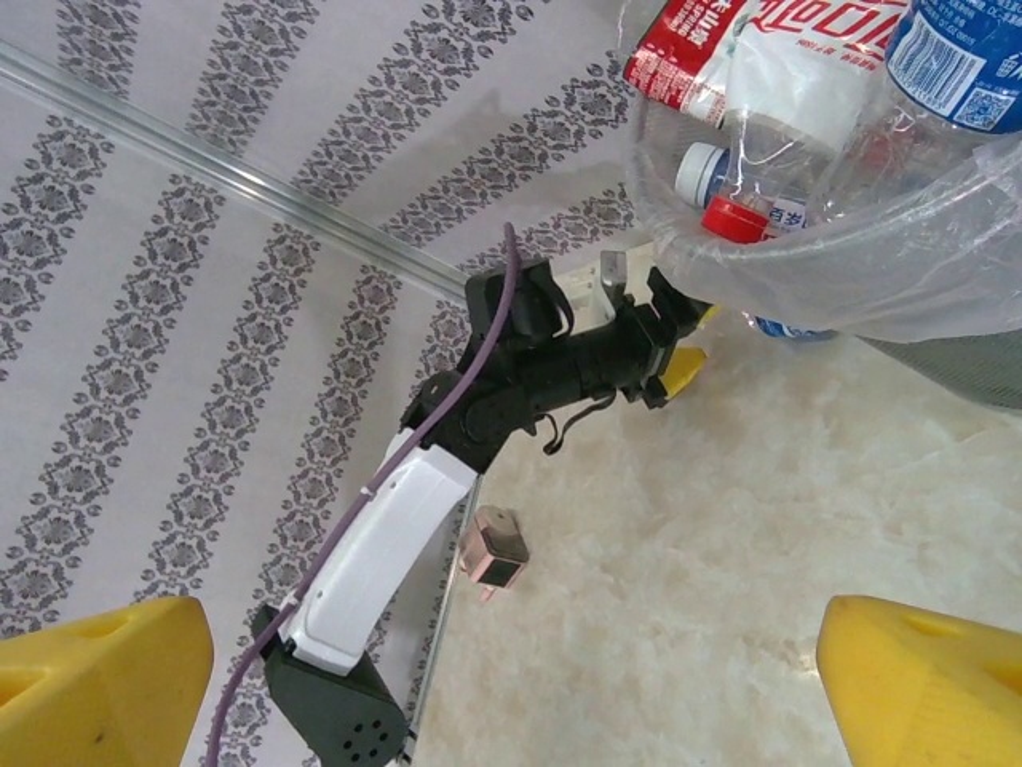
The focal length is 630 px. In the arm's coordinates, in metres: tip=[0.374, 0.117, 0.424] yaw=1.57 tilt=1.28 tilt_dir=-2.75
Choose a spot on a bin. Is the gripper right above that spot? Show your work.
Bin: at (831, 272)
Where the gripper would land: right of the image
Gap right in the image: about 0.019 m (measured parallel to the ground, though from here the point appears left of the landing spot)
Gap up in the image: about 0.152 m
Image right, in the arm's axes = (cos(yaw), sin(yaw)) = (cos(1.57), sin(1.57)) = (0.001, 1.000)
Image up, in the arm's axes = (-sin(yaw), cos(yaw)) = (-1.000, 0.001)
Move = gap right * image right + gap up * image up = 0.019 * (0.001, 1.000) + 0.152 * (-1.000, 0.001) = (-0.152, 0.019) m
New position = tip + move = (0.374, 0.117) + (-0.152, 0.019) = (0.222, 0.136) m
Length of the move = sqrt((-0.152)^2 + 0.019^2) = 0.153 m
Lined up (within 0.02 m)? 0.153 >= 0.02, so no
